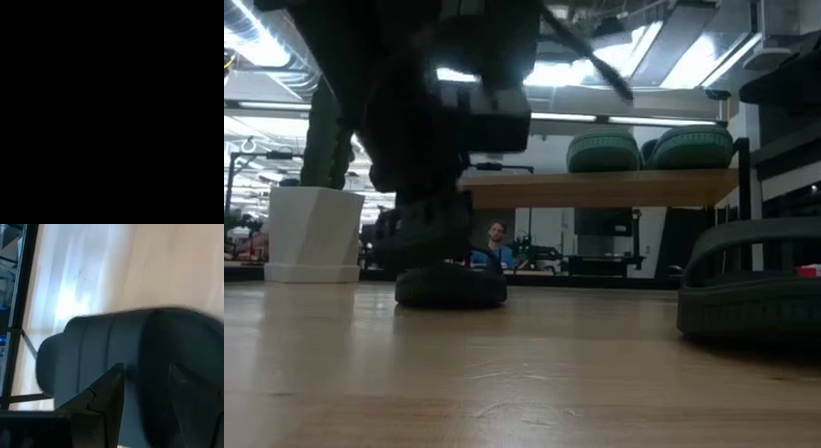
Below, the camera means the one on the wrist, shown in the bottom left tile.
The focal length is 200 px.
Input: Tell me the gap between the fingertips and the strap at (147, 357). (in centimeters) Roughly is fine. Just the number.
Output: 1
